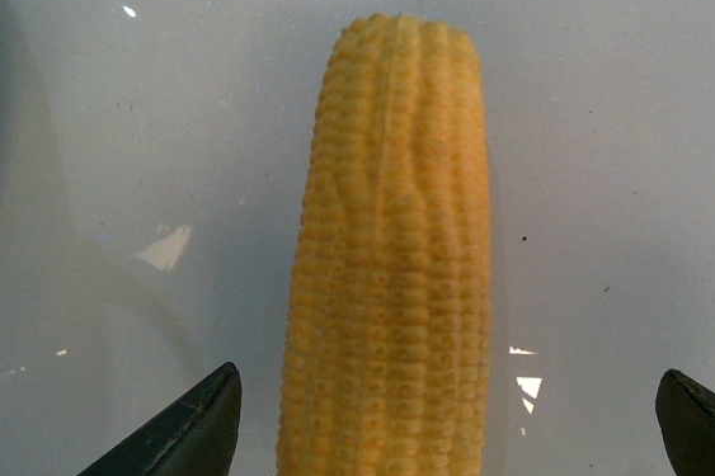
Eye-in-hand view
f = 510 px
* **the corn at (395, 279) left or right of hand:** Left
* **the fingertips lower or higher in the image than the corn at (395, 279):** Lower
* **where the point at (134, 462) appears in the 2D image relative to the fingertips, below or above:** Below
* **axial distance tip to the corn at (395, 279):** 1.4 cm
